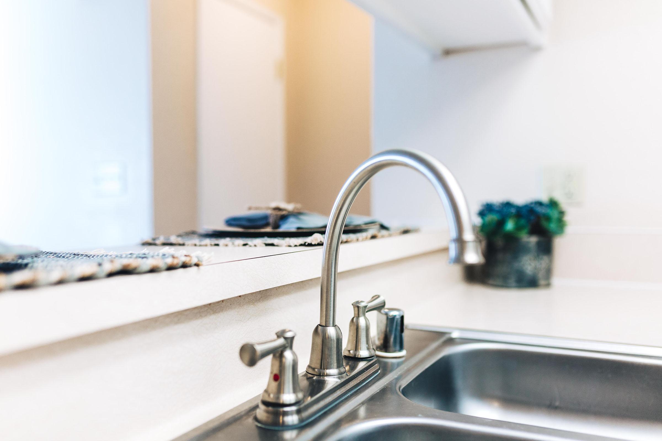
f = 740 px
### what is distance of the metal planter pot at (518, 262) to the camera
Around 1619 mm

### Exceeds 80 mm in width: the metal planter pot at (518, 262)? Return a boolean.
True

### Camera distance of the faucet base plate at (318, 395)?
Around 858 mm

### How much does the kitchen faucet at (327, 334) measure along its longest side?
Around 363 mm

